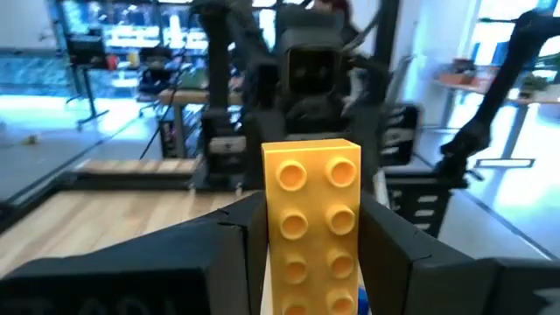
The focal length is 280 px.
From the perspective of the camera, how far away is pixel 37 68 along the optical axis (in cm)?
393.4

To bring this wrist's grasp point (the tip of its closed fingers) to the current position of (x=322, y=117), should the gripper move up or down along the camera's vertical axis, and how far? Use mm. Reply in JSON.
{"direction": "up", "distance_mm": 55}

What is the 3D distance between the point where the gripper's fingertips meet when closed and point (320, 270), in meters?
0.023

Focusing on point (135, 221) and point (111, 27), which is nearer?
point (135, 221)

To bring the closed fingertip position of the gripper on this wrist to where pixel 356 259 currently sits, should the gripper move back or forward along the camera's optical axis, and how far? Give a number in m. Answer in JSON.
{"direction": "back", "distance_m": 0.026}

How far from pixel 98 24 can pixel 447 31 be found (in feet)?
15.445

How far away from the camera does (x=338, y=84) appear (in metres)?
0.240

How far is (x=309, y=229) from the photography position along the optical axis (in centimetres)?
9.7

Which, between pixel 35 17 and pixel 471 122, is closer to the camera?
pixel 471 122

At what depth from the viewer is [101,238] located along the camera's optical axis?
1.658 ft

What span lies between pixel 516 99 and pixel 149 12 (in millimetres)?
4498

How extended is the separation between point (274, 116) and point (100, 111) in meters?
4.771

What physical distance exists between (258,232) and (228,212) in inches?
0.42

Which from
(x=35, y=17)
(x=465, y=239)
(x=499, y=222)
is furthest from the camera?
(x=35, y=17)

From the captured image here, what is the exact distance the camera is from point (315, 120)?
240 mm

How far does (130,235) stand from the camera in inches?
20.25

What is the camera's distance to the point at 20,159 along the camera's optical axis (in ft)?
8.797

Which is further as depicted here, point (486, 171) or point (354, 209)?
point (486, 171)

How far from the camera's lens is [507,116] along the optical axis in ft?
10.162

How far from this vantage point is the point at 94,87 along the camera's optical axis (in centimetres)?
402.8

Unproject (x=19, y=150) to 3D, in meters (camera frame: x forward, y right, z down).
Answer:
(2.871, -2.697, -0.095)

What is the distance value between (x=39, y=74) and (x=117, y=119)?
1.255 m

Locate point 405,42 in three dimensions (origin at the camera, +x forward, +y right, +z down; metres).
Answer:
(4.063, 1.769, -1.701)

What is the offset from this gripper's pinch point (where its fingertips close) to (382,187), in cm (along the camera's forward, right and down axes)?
(51.6, 21.1, 4.2)

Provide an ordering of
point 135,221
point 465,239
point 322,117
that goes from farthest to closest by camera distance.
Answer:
1. point 465,239
2. point 135,221
3. point 322,117

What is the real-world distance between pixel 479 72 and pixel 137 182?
12.882ft

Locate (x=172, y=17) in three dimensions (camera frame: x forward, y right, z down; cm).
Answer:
(386.6, -151.6, -195.7)
